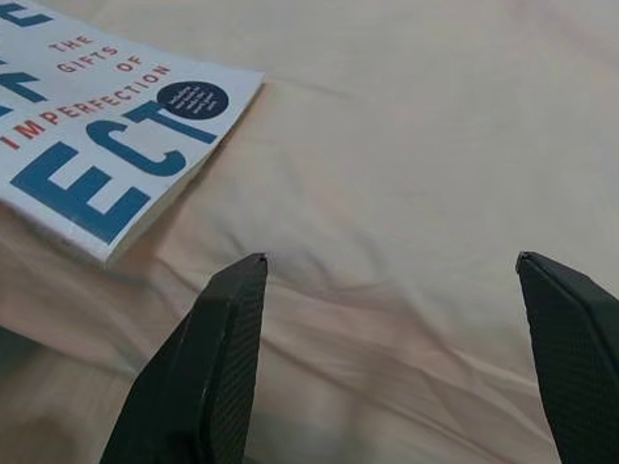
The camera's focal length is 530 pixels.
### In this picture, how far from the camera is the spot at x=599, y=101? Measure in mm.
227 millimeters.

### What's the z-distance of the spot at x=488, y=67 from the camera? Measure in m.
0.248 meters.

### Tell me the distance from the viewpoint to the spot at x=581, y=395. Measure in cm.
8.1 centimeters.

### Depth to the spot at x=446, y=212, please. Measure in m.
0.208 meters.

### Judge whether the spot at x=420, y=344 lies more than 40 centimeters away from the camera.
No.

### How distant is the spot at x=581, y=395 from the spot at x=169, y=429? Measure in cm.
6.0 centimeters.

